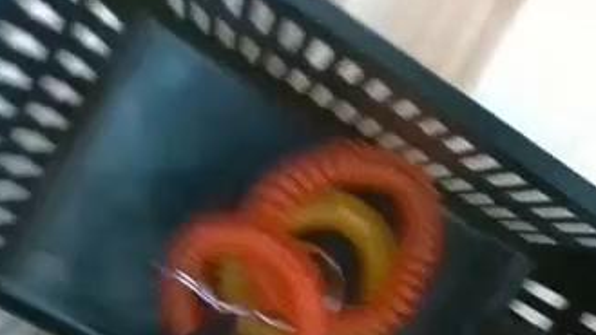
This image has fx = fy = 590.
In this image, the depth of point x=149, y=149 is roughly 16.1 cm.
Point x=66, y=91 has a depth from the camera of 14.6 cm.
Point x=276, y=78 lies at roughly 14.8 cm from the camera.
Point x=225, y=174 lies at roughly 16.3 cm from the camera.
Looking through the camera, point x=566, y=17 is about 16.9 cm away.
